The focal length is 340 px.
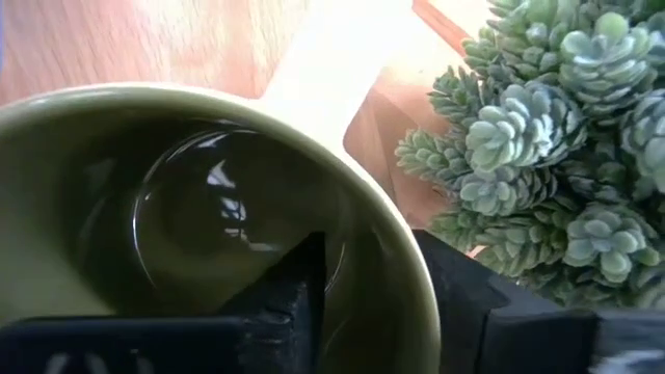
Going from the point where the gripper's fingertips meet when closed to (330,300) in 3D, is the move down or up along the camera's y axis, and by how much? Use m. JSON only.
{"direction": "down", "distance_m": 0.018}

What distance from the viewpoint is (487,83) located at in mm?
116

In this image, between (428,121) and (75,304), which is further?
(428,121)

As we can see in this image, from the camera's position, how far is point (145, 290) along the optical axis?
115 mm

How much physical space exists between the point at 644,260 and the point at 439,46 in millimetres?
139

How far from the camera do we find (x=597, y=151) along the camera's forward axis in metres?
0.09

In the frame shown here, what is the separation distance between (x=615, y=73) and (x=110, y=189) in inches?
5.46

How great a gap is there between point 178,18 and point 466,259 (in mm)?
130

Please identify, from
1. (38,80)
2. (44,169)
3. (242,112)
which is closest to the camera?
(242,112)

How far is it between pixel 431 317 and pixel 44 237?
0.331 ft

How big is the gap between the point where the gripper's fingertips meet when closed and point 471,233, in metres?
0.03

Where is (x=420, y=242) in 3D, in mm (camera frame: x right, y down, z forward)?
(23, 16, 95)

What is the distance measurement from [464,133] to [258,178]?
0.07 m

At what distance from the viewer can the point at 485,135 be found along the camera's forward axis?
84mm

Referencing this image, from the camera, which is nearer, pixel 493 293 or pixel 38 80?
pixel 493 293

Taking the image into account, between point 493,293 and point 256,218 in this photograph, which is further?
point 256,218

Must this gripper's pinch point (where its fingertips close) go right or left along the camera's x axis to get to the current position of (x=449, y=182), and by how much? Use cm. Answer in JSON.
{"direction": "right", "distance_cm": 3.0}

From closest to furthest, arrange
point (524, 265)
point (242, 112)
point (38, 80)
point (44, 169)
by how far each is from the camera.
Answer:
point (242, 112) < point (44, 169) < point (524, 265) < point (38, 80)

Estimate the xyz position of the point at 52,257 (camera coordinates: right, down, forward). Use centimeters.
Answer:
(-7.9, 1.9, 9.2)

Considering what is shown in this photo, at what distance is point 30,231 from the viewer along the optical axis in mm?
85

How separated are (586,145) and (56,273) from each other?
15.0 cm

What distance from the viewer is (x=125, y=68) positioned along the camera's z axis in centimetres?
12.7

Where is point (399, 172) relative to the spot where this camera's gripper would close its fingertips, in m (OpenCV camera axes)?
(0.016, -0.025, 0.039)

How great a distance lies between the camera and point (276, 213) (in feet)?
0.39

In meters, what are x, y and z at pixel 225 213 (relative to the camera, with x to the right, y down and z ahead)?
(-0.040, 0.009, 0.119)

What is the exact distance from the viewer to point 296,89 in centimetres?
13.4

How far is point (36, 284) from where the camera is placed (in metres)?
0.09
